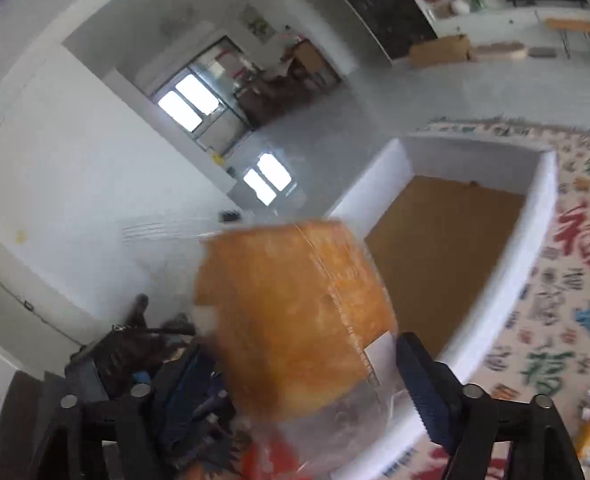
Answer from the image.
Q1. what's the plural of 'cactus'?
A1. Cacti or cactuses

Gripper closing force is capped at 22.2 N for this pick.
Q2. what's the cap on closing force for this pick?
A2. The closing force is capped at 22.2 N.

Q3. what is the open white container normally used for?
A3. It's normally used for holding or storing things.

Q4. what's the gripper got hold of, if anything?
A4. It appears to be holding a clear plastic bag with a golden-brown, bread-like item inside.

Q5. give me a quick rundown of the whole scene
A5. A wrist camera looks out over a tilted view of a white-walled room with a shiny grey floor and a bright window. A clear bag with a golden-brown, bread-like item fills the foreground between dark gripper fingers. Beside it is an open white box with a brown bottom, next to a mat covered in colourful printed lettering.

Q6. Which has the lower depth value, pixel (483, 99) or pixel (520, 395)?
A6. Pixel (520, 395)

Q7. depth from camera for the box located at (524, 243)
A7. About 20.0 cm

